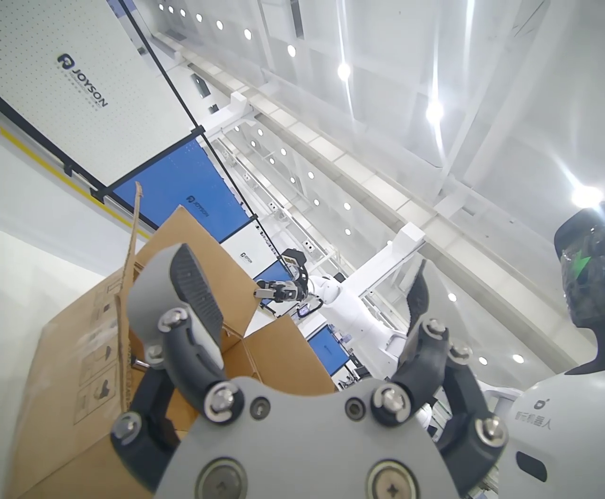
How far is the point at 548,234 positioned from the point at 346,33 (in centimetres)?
733.2

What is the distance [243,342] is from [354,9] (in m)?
7.89

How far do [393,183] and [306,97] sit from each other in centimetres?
437.3

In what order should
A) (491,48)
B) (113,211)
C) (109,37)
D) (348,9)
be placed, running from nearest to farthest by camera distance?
(109,37) < (113,211) < (491,48) < (348,9)

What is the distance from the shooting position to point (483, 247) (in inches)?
248.46

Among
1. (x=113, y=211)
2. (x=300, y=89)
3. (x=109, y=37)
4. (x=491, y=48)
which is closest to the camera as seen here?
(x=109, y=37)

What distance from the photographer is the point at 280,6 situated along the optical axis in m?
6.38

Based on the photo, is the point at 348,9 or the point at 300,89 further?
the point at 300,89

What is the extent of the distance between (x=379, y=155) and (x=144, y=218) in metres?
6.95

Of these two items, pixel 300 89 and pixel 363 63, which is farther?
pixel 300 89

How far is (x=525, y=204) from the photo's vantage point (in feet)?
17.43

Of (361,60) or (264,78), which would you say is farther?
(264,78)

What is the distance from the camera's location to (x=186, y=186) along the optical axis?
2.48 metres

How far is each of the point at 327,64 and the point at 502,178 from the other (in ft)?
19.52

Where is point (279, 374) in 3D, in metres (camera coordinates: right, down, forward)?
(-0.061, 0.258, 0.461)

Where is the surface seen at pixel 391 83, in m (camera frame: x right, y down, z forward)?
(2.178, -4.406, 5.810)

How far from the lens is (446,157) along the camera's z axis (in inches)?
241.46

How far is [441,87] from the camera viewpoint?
517.4 cm

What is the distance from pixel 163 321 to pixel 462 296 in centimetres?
835.9

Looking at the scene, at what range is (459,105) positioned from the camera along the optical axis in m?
5.17

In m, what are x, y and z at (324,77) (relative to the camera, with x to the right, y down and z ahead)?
(0.500, -5.538, 7.080)

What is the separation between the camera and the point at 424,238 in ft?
22.65

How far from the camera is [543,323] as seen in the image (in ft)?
17.47
